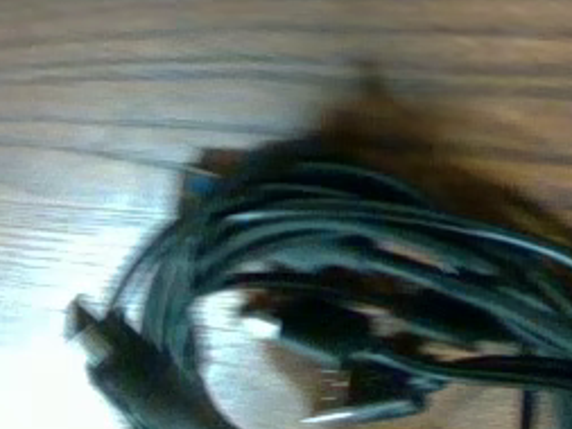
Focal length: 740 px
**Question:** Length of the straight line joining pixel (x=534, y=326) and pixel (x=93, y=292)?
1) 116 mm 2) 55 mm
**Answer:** 1) 116 mm

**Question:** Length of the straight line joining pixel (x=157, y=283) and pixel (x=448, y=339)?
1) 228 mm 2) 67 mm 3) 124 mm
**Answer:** 2) 67 mm

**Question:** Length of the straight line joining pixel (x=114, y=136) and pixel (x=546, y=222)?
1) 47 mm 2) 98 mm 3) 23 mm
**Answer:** 2) 98 mm

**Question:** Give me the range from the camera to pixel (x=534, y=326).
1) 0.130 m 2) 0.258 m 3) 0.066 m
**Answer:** 1) 0.130 m

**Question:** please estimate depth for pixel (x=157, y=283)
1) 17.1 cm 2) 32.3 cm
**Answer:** 1) 17.1 cm

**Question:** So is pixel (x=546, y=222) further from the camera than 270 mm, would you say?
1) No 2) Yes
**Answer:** 1) No

